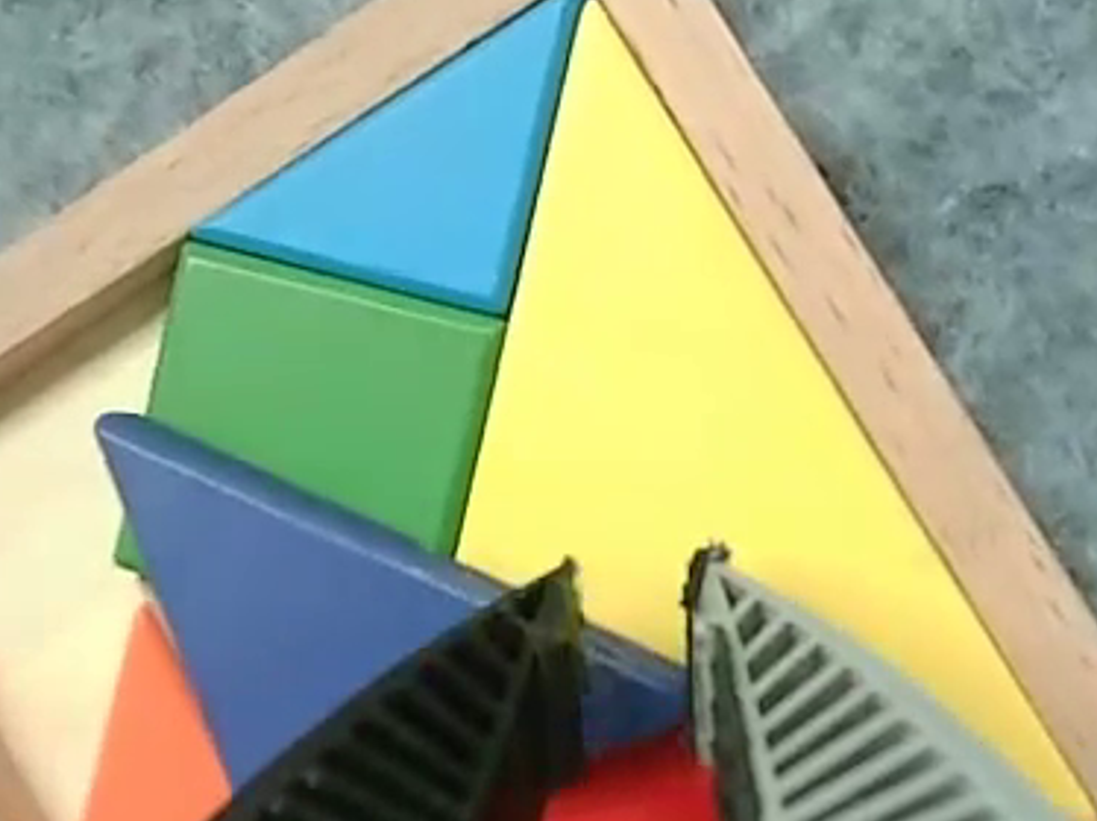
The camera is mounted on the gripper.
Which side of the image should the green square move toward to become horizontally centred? right
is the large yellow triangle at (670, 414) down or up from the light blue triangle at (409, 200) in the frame down
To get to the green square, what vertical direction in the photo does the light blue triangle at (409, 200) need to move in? down
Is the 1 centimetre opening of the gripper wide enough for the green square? nope
